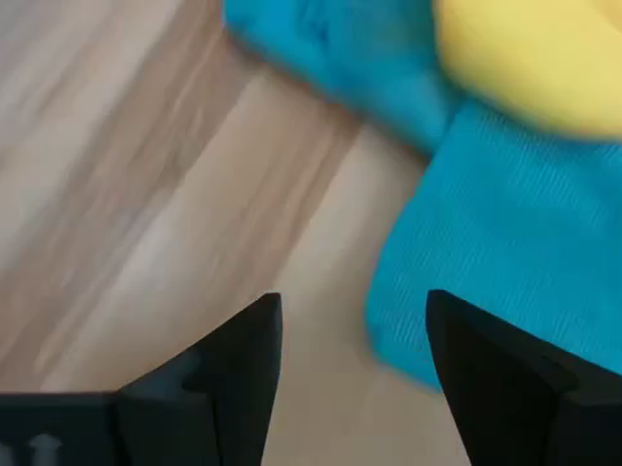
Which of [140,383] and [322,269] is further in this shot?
[322,269]

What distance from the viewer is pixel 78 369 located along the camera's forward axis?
0.397 feet

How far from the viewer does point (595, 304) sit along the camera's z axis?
143mm

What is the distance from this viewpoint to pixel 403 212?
0.145 m

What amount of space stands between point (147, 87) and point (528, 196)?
5.38 inches

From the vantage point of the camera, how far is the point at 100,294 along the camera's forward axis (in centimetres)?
12.6

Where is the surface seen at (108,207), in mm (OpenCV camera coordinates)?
(-64, -8, 133)

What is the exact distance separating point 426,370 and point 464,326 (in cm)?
5.8

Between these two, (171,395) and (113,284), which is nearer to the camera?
(171,395)

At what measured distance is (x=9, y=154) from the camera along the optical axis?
131 mm

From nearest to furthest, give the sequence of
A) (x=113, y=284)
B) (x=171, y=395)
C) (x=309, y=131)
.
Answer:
(x=171, y=395) → (x=113, y=284) → (x=309, y=131)

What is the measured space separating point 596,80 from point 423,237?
0.085m

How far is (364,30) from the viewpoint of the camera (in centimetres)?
15.0

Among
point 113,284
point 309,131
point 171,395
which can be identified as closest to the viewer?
point 171,395

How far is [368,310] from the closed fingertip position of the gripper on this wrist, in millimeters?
29

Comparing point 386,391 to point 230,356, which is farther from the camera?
point 386,391

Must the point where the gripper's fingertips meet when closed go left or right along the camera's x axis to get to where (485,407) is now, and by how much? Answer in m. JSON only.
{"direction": "right", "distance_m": 0.021}

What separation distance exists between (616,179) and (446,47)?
75 mm

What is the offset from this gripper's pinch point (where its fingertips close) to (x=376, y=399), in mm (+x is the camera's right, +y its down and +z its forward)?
(10, 33, 24)

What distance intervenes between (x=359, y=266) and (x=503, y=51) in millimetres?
87

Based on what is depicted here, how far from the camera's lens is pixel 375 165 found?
0.152m

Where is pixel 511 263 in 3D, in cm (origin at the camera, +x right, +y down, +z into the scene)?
(6.9, 1.0, 14.3)

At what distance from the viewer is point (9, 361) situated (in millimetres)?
118

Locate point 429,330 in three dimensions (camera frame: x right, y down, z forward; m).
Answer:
(0.029, 0.024, 0.103)

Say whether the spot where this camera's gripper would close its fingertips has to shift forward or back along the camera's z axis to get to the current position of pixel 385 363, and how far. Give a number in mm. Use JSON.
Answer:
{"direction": "forward", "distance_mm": 27}

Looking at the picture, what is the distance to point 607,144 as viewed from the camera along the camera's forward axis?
0.145 meters
